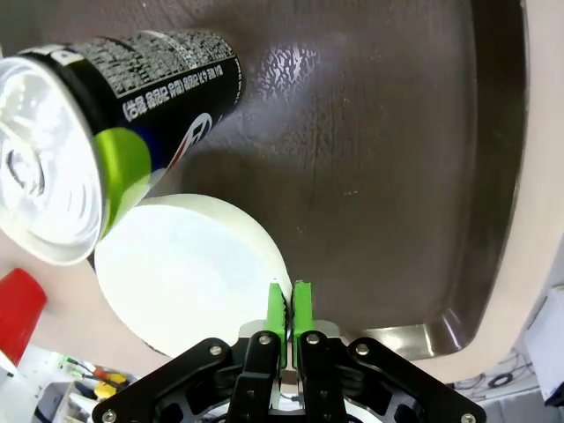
For the log: distance between the bowl at (186, 274) and the spot at (460, 122) (centimeters)? 16.3 cm
How far does the camera sit from the bowl at (186, 274) (centimeters)? 15.3 cm
Check: the spot at (465, 33) nearer than 30 cm to camera? Yes
Work out how far the spot at (135, 280) is from the camera's viewpoint. (Unit: centimeters) 15.5 cm
Depth to the spot at (378, 176), please. (Unit: centimeters) 17.3 cm
